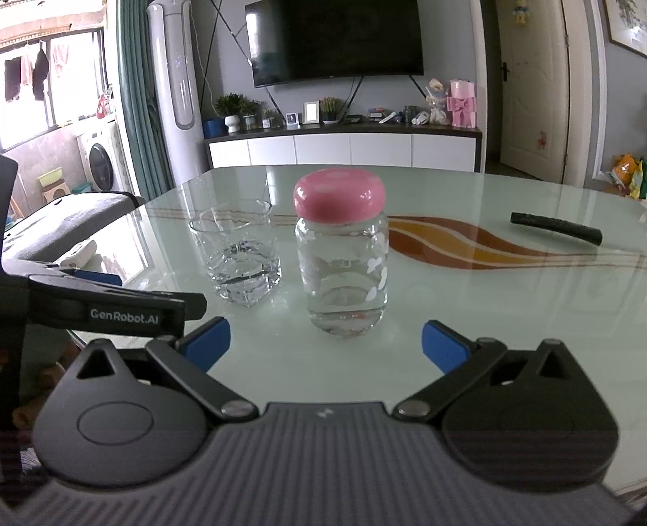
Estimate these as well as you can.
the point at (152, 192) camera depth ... 127.1 inches.
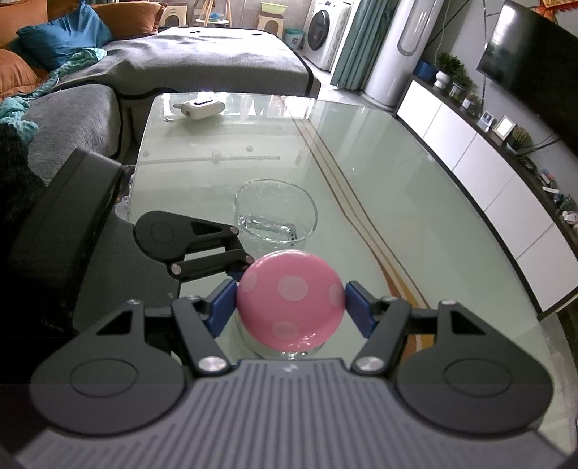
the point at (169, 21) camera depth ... 94.5 inches.
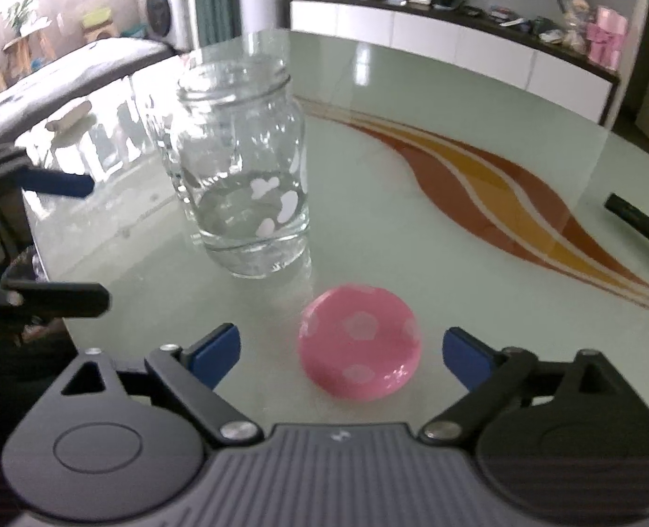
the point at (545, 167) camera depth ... 16.7 inches.
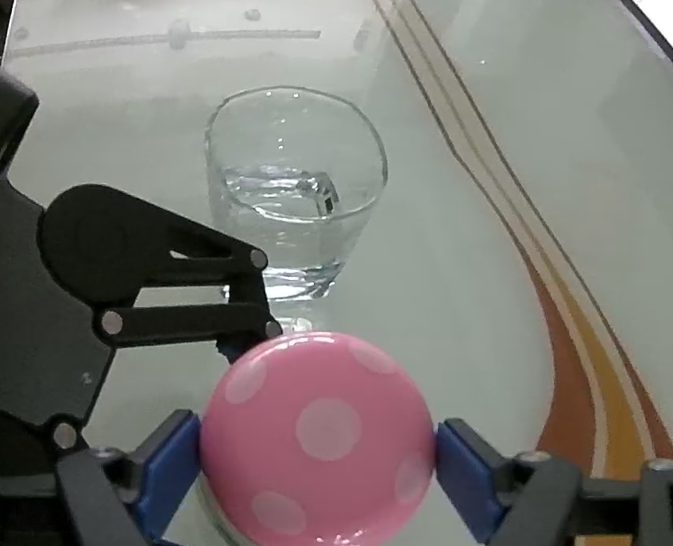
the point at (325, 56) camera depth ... 21.8 inches.
